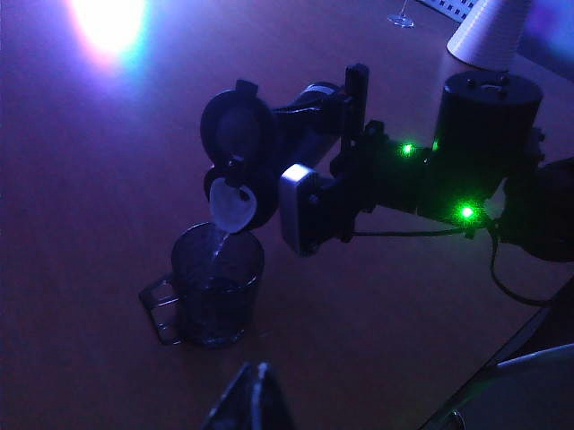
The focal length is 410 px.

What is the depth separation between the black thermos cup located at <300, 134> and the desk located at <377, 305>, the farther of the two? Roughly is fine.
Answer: 111 millimetres
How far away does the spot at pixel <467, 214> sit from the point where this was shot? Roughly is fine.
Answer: 310 millimetres
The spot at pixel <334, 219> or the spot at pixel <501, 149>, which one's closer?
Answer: the spot at pixel <501, 149>
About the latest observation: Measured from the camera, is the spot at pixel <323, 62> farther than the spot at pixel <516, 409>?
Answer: no
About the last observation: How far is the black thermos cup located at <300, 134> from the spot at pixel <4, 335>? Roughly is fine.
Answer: 317 millimetres
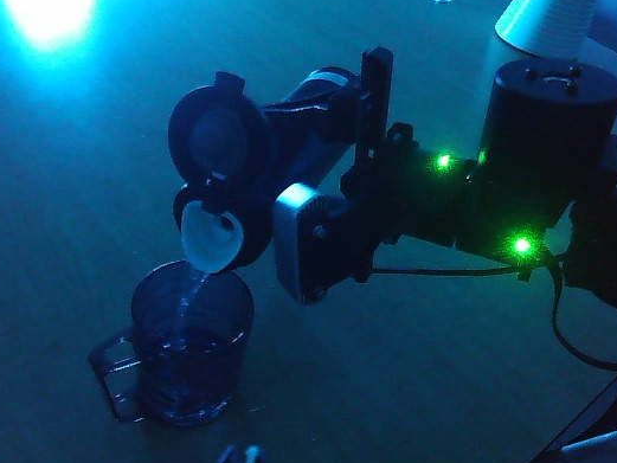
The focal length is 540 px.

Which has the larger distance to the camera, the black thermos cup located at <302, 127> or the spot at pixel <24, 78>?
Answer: the spot at pixel <24, 78>
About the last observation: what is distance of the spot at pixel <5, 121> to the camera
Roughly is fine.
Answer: 589 millimetres
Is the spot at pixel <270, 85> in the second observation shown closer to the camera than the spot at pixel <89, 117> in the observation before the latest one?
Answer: no
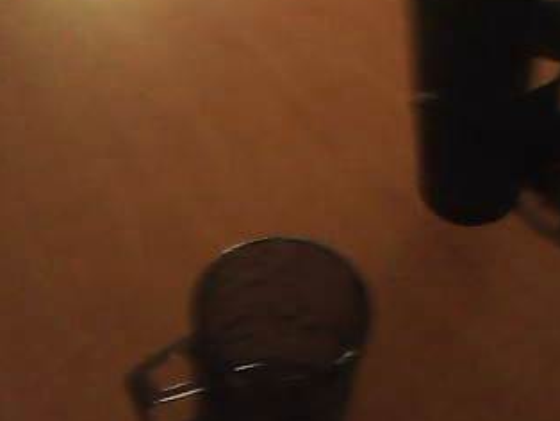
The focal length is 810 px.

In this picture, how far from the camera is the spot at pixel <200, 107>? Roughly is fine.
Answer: 595 millimetres
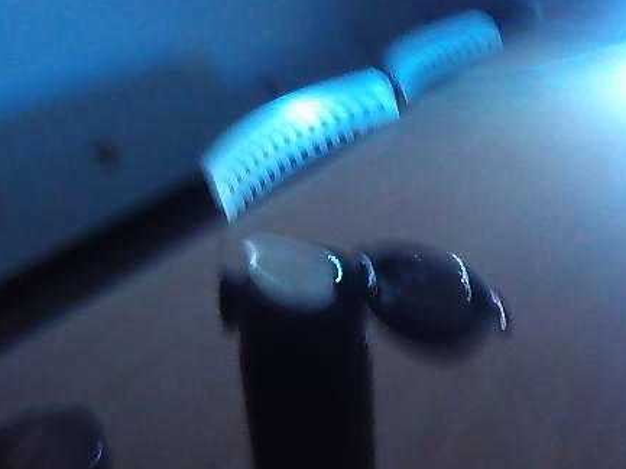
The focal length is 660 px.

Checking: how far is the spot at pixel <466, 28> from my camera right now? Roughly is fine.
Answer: 1620 millimetres
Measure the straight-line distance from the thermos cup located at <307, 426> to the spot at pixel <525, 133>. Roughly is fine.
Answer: 819 millimetres
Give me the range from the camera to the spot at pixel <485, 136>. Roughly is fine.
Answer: 1016 millimetres
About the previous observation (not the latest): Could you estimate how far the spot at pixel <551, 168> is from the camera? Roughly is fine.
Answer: 393 millimetres
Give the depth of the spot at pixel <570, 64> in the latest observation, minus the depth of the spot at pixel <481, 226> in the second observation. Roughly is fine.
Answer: 1001 millimetres
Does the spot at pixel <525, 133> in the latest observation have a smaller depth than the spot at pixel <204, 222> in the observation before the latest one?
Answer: no
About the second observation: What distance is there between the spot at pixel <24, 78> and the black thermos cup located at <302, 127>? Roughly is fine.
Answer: 487 millimetres
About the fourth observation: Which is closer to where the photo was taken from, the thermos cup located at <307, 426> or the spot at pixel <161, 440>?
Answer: the thermos cup located at <307, 426>
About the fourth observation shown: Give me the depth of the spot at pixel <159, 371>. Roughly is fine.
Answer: 581 millimetres
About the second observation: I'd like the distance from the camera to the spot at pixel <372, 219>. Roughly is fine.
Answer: 326 millimetres
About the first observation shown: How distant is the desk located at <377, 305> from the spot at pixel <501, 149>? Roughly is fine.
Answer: 237 millimetres
